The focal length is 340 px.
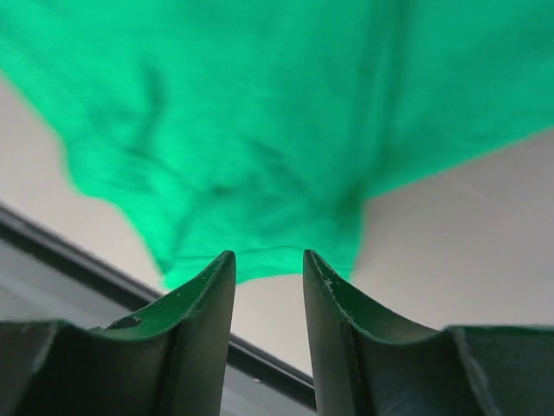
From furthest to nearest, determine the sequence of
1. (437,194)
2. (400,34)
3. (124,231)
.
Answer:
(124,231)
(437,194)
(400,34)

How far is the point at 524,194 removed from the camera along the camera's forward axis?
0.466 ft

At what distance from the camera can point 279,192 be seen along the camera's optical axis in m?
0.153

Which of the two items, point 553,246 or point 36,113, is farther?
point 36,113

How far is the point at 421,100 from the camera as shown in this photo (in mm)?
123

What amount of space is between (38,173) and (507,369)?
0.241 m

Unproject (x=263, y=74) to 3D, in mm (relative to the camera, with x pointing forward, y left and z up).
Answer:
(128, 5, 52)

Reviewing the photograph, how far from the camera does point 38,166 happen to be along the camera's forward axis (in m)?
0.200

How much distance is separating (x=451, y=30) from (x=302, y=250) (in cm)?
11.3

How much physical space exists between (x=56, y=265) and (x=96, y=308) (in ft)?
0.149

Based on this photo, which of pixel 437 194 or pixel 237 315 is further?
pixel 237 315

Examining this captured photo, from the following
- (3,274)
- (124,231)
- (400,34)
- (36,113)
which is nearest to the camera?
(400,34)

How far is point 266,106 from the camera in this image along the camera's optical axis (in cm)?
13.5

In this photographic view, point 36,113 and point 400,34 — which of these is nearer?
point 400,34

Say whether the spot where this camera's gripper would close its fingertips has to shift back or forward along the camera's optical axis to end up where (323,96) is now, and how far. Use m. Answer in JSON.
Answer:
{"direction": "back", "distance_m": 0.023}

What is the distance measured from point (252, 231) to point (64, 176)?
0.122 m

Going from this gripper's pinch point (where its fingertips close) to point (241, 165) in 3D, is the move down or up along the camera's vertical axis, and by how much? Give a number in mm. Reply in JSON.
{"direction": "up", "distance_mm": 40}

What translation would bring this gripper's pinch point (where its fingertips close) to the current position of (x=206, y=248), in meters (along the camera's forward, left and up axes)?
(0.031, 0.034, 0.000)

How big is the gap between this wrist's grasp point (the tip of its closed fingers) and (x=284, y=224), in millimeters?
21

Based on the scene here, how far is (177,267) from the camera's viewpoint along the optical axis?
193 millimetres

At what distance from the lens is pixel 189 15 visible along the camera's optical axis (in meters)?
0.126

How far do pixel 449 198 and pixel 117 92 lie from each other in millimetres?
157

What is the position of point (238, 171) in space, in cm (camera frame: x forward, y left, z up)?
(15.3, 1.7, 1.8)

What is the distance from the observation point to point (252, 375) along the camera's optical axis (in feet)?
0.915

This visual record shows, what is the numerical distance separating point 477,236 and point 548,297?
0.054 m

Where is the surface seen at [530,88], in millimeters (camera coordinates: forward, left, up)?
(113, -86, 41)

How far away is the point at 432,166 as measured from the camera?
138mm
